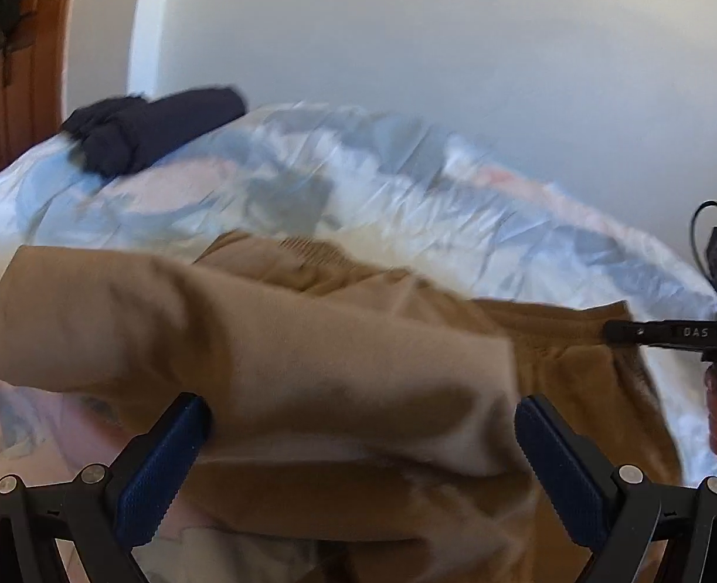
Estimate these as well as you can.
Query: Depth of the spot at pixel x=265, y=379 from the viewer?
Result: 0.101 m
Query: Work out how far the spot at pixel x=113, y=525 is from the camera's viewpoint.
Result: 0.048 m
Query: Straight-line distance, the spot at pixel x=265, y=379 to the spot at pixel x=640, y=494?
Result: 0.103 m
Query: How far off is the spot at pixel x=608, y=295 from the spot at pixel x=445, y=64?
Result: 0.610 m
Query: How far into the scene is the spot at pixel x=445, y=64, counting from the camera?
Result: 0.698 m
Query: Along the viewing direction, how far away is the spot at pixel x=340, y=65?
Result: 0.732 m
Query: How distant is the spot at pixel x=340, y=65 from the spot at pixel x=443, y=185?
Result: 0.513 m
